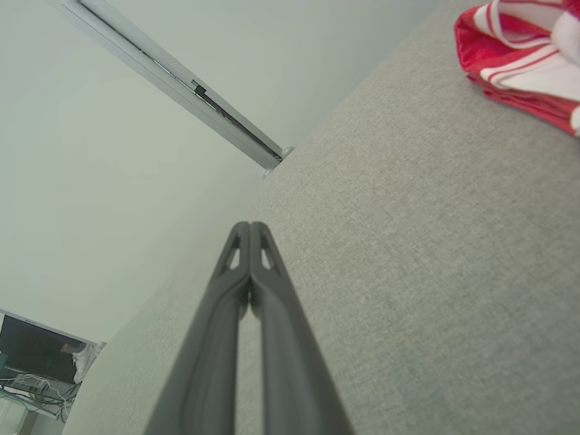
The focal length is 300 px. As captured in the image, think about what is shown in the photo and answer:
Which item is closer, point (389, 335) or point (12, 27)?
point (389, 335)

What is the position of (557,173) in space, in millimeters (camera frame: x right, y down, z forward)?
(129, -21, 153)

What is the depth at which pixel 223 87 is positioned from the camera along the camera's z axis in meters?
0.605

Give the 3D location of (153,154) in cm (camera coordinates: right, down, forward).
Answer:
(-31.8, -14.8, 64.9)

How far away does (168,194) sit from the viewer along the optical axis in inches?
28.04

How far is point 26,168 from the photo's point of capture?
0.612m

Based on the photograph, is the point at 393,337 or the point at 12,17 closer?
the point at 393,337

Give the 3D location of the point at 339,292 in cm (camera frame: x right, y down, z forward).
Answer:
(3.2, 5.0, 20.5)

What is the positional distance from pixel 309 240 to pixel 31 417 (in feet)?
10.307

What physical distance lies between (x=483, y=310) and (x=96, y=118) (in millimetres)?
717

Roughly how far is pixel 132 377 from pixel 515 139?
46.5 cm

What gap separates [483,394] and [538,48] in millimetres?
188

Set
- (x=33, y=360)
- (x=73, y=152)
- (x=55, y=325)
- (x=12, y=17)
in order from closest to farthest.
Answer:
1. (x=12, y=17)
2. (x=73, y=152)
3. (x=55, y=325)
4. (x=33, y=360)

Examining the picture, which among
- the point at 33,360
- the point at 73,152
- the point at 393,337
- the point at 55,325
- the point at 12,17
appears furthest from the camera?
the point at 33,360

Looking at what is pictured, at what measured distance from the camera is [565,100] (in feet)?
0.500

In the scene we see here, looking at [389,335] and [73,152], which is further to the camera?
[73,152]

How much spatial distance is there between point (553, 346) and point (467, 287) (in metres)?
0.039

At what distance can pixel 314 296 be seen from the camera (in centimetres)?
21.8

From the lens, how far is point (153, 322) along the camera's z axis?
0.421 metres

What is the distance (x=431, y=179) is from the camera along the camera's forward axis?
203mm

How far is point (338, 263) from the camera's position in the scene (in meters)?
0.220

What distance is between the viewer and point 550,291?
0.434ft

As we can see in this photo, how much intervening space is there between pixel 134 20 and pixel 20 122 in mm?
338
